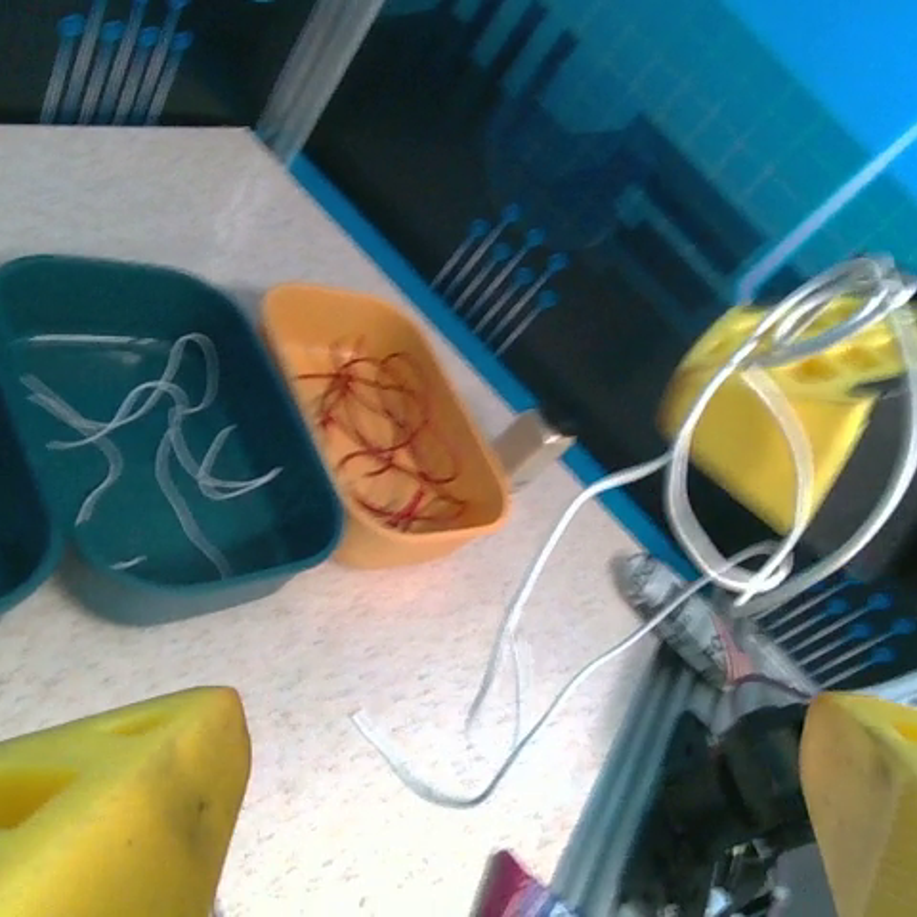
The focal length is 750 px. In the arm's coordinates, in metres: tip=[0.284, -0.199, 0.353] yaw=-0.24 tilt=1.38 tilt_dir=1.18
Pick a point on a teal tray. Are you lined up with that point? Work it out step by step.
Teal tray: pixel (274, 545)
Spot straight below the gripper: below the picture
Offset right in the picture ≈ 0.033 m
Offset up in the picture ≈ 0.293 m
Picture right, in the arm's axes = (cos(yaw), sin(yaw)) = (cos(-0.24), sin(-0.24)) = (0.971, -0.238)
Picture up, in the arm's axes = (-sin(yaw), cos(yaw)) = (0.238, 0.971)
Move = offset right × picture right + offset up × picture up = 0.033 × (0.971, -0.238) + 0.293 × (0.238, 0.971) = (0.102, 0.277) m
Goal = tip + move = (0.284, -0.199) + (0.102, 0.277) = (0.386, 0.078) m
Distance to move = √(0.102² + 0.277²) = 0.295 m
Lined up (within 0.02 m)? 0.295 ≥ 0.02, so no
